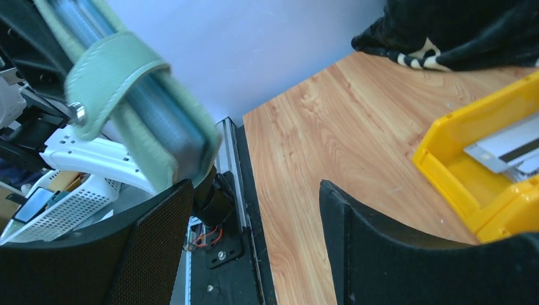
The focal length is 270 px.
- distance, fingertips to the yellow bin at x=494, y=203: 25.8 cm
